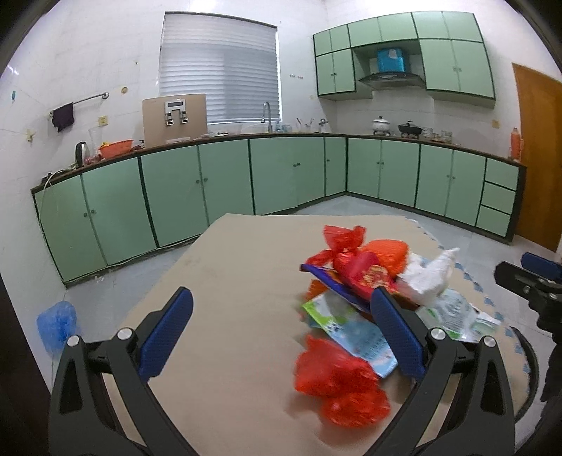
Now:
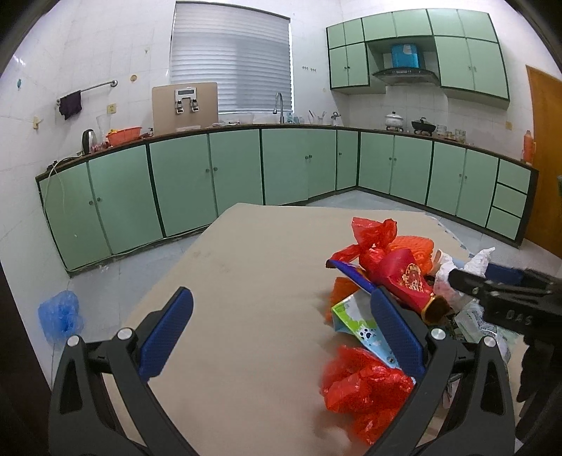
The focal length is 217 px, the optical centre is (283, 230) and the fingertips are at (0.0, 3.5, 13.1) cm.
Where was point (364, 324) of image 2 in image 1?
[332, 319]
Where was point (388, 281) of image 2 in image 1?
[350, 281]
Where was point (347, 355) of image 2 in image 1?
[315, 346]
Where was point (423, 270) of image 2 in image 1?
[393, 271]
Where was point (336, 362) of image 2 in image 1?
[307, 353]
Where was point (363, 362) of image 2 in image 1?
[328, 352]
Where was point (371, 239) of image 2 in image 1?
[341, 244]
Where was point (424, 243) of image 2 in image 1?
[397, 246]
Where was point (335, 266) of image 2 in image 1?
[307, 269]
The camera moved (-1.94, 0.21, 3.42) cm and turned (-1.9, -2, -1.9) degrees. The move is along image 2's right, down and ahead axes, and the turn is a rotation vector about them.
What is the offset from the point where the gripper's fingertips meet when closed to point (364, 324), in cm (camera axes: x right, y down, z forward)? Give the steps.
In image 1: (332, 319)
Lens distortion: too large to triangulate
Depth ≈ 18.1 cm
Right of the camera ≈ 7.7 cm
Down from the camera ≈ 8.9 cm
From the fingertips = (right, down, depth) - fingertips = (7.7, 8.9, 18.1) - (0.0, 3.5, 13.1) = (7.7, 5.4, 5.0) cm
Between the fingers? no
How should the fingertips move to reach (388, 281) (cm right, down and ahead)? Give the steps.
In image 1: (350, 281)
Lens distortion: too large to triangulate
Depth ≈ 17.2 cm
Right of the camera ≈ 9.3 cm
Down from the camera ≈ 4.5 cm
From the fingertips = (right, down, depth) - fingertips = (9.3, 4.5, 17.2) - (0.0, 3.5, 13.1) = (9.3, 1.0, 4.1) cm
Between the fingers? no
